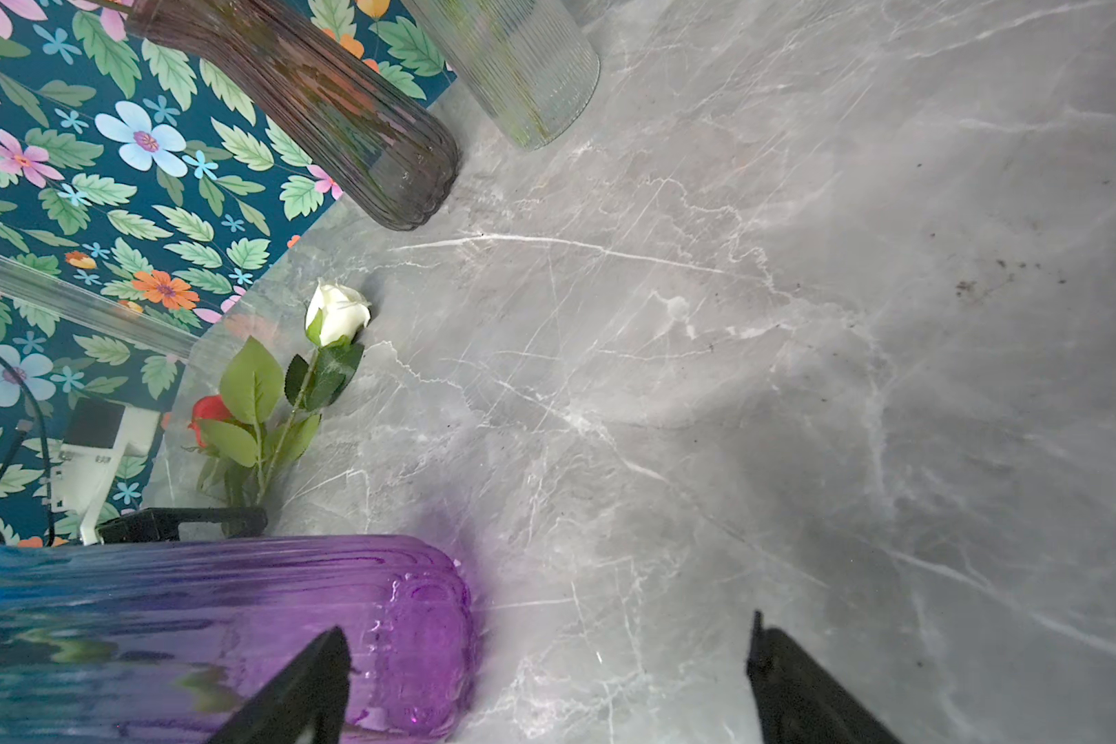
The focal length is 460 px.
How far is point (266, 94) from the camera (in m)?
0.339
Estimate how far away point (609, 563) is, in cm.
20.5
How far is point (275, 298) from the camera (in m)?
0.625
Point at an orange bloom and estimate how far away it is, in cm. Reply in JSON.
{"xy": [165, 288], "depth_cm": 74.7}
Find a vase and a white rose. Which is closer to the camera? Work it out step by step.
Vase: at (362, 131), depth ≈ 36.1 cm
White rose: at (344, 306), depth ≈ 40.4 cm
Compare the depths: 36.1 < 40.4
Closer: vase
